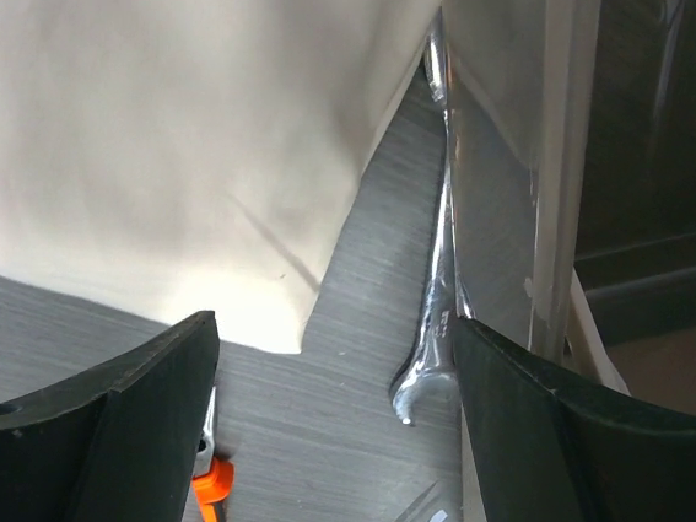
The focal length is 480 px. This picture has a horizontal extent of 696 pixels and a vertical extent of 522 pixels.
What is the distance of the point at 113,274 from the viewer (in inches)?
6.84

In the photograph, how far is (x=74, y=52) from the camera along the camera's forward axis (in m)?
0.13

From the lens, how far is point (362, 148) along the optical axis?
177 mm

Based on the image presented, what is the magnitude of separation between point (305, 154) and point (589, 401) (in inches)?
4.62

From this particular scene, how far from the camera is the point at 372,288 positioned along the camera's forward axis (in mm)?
235

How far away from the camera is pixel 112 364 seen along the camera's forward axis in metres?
0.10

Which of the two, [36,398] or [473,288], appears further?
[473,288]

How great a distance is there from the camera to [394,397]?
272mm

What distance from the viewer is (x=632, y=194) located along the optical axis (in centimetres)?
22.7

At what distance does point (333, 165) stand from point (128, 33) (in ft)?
0.24

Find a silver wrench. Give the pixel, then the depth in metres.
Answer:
(437, 317), 0.247 metres

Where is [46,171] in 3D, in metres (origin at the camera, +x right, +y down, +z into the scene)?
(-0.094, -0.028, 0.148)

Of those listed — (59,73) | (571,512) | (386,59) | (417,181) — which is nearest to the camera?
(571,512)

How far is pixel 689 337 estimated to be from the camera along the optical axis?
0.25 metres

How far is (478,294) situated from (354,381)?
8.7 cm

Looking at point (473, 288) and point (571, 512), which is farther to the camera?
point (473, 288)

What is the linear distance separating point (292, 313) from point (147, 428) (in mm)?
103

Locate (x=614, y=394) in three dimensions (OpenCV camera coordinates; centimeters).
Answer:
(4.8, 2.4, 8.6)
